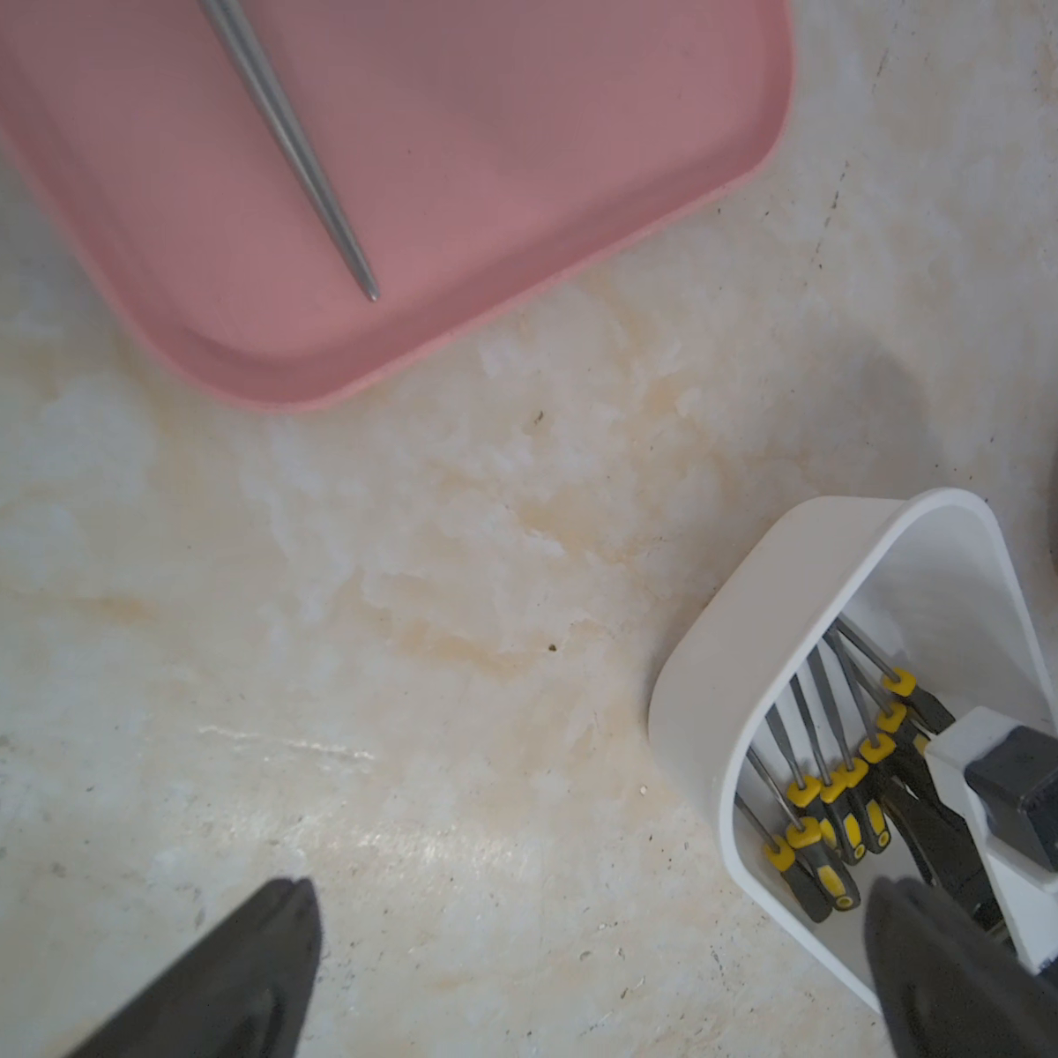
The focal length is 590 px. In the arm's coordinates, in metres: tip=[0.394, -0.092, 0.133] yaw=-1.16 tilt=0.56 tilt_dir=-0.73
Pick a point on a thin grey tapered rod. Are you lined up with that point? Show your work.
Thin grey tapered rod: at (294, 145)
Where the gripper would land: (393, 634)
Gap right in the image ≈ -0.016 m
Gap up in the image ≈ 0.128 m
Image right, in the arm's axes = (cos(yaw), sin(yaw)) = (cos(-1.16), sin(-1.16)) = (0.399, -0.917)
Image up, in the arm's axes = (-sin(yaw), cos(yaw)) = (0.917, 0.399)
Move = gap right * image right + gap up * image up = -0.016 * (0.399, -0.917) + 0.128 * (0.917, 0.399) = (0.111, 0.066) m
New position = tip + move = (0.394, -0.092) + (0.111, 0.066) = (0.505, -0.026) m
Length of the move = sqrt(0.111^2 + 0.066^2) = 0.129 m
Lined up (within 0.02 m)? 0.129 >= 0.02, so no
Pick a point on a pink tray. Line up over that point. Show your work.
Pink tray: at (488, 183)
Where the gripper would land: (393, 634)
Gap right in the image ≈ 0.036 m
Gap up in the image ≈ 0.127 m
Image right, in the arm's axes = (cos(yaw), sin(yaw)) = (cos(-1.16), sin(-1.16)) = (0.399, -0.917)
Image up, in the arm's axes = (-sin(yaw), cos(yaw)) = (0.917, 0.399)
Move = gap right * image right + gap up * image up = 0.036 * (0.399, -0.917) + 0.127 * (0.917, 0.399) = (0.131, 0.018) m
New position = tip + move = (0.394, -0.092) + (0.131, 0.018) = (0.525, -0.074) m
Length of the move = sqrt(0.131^2 + 0.018^2) = 0.132 m
Already lined up (within 0.02 m)? 0.132 >= 0.02, so no
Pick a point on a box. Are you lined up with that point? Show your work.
Box: at (763, 660)
Where the gripper would land: (393, 634)
Gap right in the image ≈ 0.103 m
Gap up in the image ≈ -0.008 m
Image right, in the arm's axes = (cos(yaw), sin(yaw)) = (cos(-1.16), sin(-1.16)) = (0.399, -0.917)
Image up, in the arm's axes = (-sin(yaw), cos(yaw)) = (0.917, 0.399)
Move = gap right * image right + gap up * image up = 0.103 * (0.399, -0.917) + (-0.008) * (0.917, 0.399) = (0.034, -0.098) m
New position = tip + move = (0.394, -0.092) + (0.034, -0.098) = (0.428, -0.190) m
Length of the move = sqrt(0.034^2 + (-0.098)^2) = 0.104 m
Lined up (within 0.02 m)? 0.104 >= 0.02, so no
